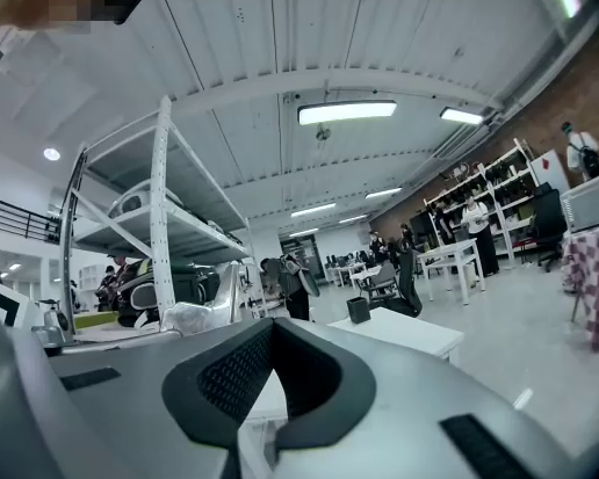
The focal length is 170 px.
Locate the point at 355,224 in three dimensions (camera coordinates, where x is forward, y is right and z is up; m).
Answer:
(5.150, 1.675, 0.437)

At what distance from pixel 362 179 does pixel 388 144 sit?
126.9 cm

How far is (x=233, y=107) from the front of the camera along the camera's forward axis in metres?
1.491

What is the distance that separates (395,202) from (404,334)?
5.154 m

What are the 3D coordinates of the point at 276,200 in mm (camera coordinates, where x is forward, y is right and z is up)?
(4123, -537, 951)

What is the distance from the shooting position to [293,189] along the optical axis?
379.7cm

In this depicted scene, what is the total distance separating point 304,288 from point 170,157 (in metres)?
2.026

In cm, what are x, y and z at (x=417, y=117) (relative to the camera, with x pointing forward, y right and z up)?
(231.9, 202.0, 197.5)

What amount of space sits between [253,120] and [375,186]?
13.275 ft

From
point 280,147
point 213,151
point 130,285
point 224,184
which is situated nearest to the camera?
point 130,285

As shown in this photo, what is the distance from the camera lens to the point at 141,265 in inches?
23.45

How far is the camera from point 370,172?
389.9 cm

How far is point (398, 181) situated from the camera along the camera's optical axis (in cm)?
474.4

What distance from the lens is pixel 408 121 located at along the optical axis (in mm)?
2378

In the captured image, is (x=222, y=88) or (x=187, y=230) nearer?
(x=187, y=230)

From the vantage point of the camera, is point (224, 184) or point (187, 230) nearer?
point (187, 230)

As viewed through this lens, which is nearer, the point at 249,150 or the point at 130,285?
the point at 130,285

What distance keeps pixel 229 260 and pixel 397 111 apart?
3.191 meters

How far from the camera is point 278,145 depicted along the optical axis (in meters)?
2.325

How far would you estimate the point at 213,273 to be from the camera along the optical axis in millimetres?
1090

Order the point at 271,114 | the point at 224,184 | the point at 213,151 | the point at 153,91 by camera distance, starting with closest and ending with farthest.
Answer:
the point at 153,91 < the point at 271,114 < the point at 213,151 < the point at 224,184

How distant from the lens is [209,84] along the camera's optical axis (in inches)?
44.61

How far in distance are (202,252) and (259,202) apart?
112.20 inches
